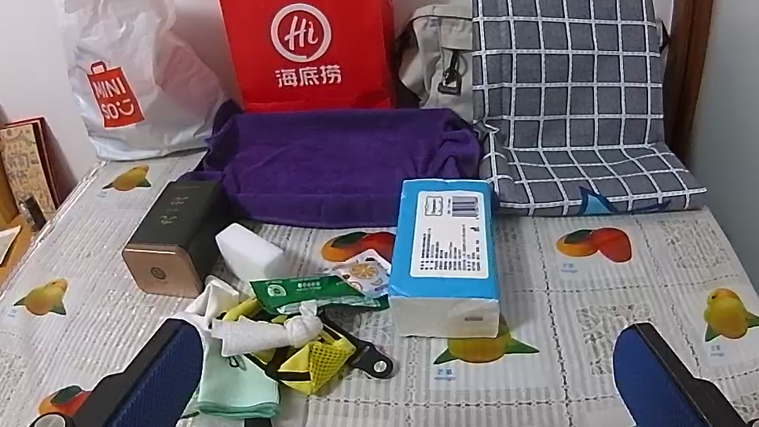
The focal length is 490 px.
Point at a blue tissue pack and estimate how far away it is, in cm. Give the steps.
Location: (445, 287)
Opposite edges: (393, 258), (495, 258)
Apparent size = 495 - 393 = 102 px
Actual size ~ 8.7 cm
Depth = focal length * actual size / apparent size = 490 * 8.7 / 102 = 41.8 cm
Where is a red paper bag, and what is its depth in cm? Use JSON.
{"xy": [309, 13], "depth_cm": 61.5}
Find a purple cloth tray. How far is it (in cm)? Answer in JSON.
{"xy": [313, 170], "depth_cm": 62.7}
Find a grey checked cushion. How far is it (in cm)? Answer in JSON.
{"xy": [566, 67], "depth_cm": 59.3}
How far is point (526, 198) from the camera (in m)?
0.518
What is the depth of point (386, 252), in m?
0.500
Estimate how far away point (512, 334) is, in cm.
40.4
